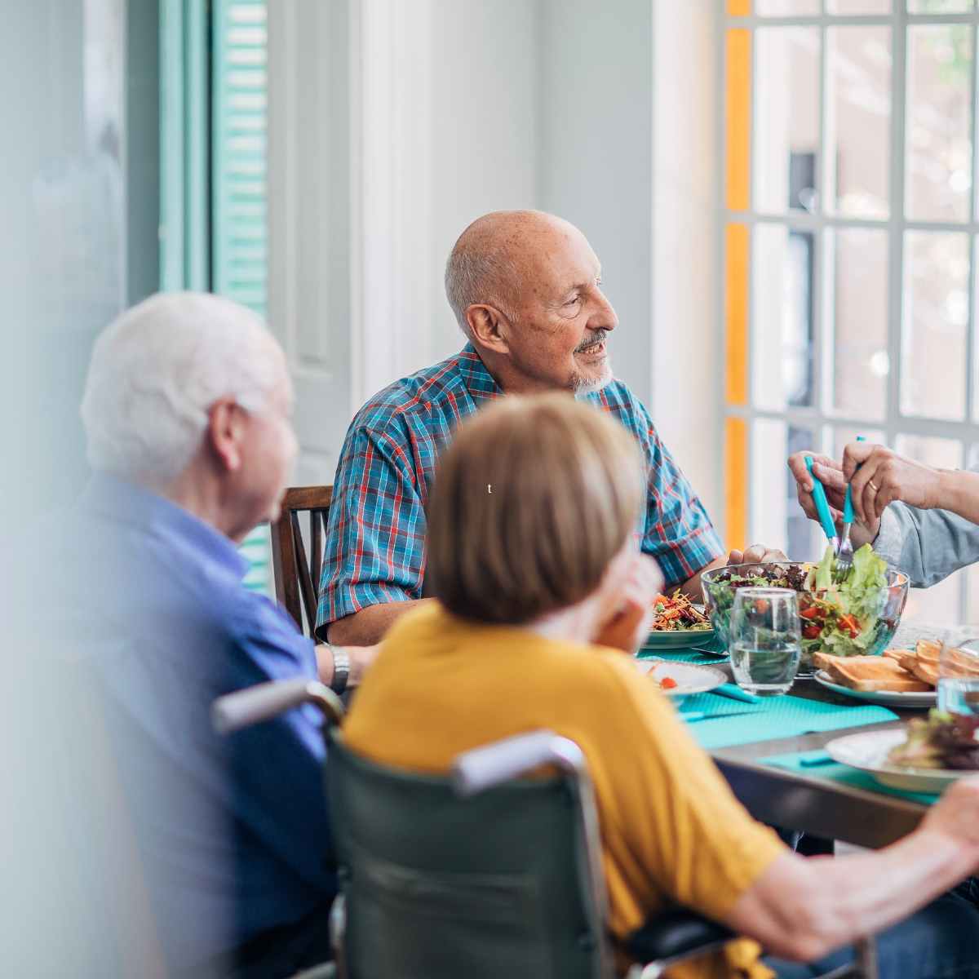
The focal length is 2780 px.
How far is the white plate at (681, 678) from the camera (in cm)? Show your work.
Edge pixels: (640, 669), (727, 678)
Real size ≈ 10.8 cm
Apparent size = √((727 − 640)² + (678 − 669)²) = 87 px
Depth = focal length × real size / apparent size = 2780 × 10.8 / 87 = 345.1 cm
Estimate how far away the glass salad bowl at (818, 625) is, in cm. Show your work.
Edge pixels: (704, 603), (900, 621)
Real size ≈ 24.4 cm
Apparent size = √((900 − 704)² + (621 − 603)²) = 197 px
Depth = focal length × real size / apparent size = 2780 × 24.4 / 197 = 344.3 cm
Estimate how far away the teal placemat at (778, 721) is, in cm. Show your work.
Edge pixels: (695, 740), (886, 708)
Real size ≈ 22.7 cm
Apparent size = √((886 − 695)² + (740 − 708)²) = 194 px
Depth = focal length × real size / apparent size = 2780 × 22.7 / 194 = 325.3 cm
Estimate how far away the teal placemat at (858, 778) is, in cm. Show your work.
Edge pixels: (770, 757), (939, 798)
Real size ≈ 19.1 cm
Apparent size = √((939 − 770)² + (798 − 757)²) = 174 px
Depth = focal length × real size / apparent size = 2780 × 19.1 / 174 = 305.2 cm
